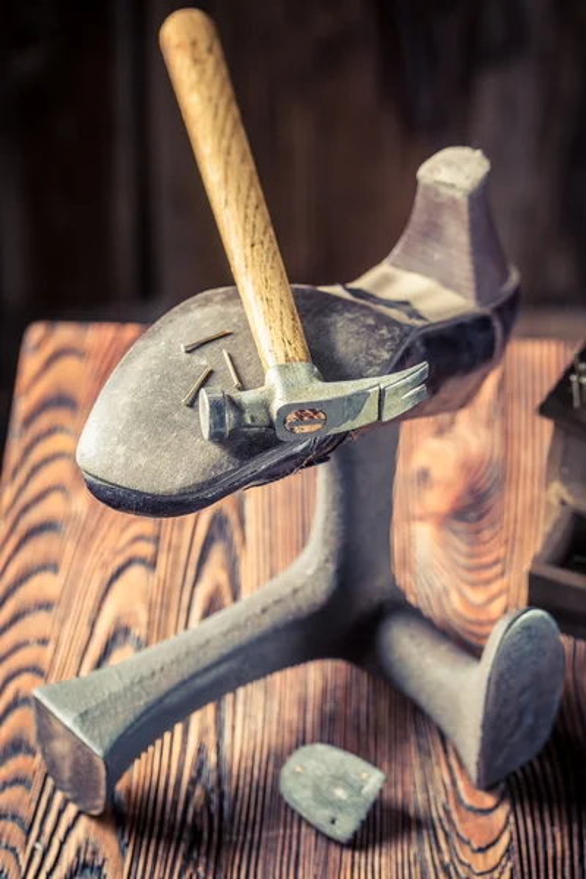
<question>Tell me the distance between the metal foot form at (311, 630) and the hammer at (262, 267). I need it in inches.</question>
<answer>8.9 inches</answer>
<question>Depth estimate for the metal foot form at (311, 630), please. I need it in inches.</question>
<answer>45.5 inches</answer>
